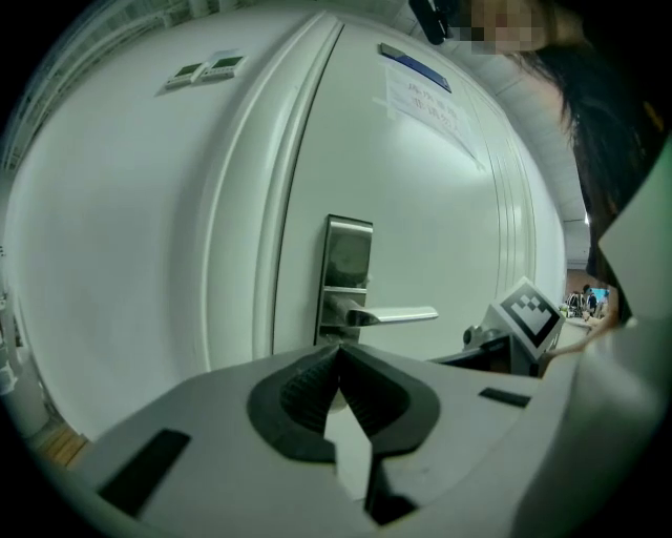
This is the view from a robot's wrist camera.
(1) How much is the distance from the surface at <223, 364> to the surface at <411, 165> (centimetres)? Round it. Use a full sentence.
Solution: A string stretched from the surface at <223, 364> to the surface at <411, 165> would measure 44 cm.
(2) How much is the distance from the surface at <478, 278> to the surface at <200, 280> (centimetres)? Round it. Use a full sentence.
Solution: A string stretched from the surface at <478, 278> to the surface at <200, 280> would measure 52 cm.
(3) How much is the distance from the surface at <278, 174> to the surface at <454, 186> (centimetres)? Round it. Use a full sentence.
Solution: A string stretched from the surface at <278, 174> to the surface at <454, 186> would measure 34 cm.
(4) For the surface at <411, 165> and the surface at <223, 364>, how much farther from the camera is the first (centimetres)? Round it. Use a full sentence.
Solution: The surface at <411, 165> is more remote from the camera than the surface at <223, 364> by 7 cm.
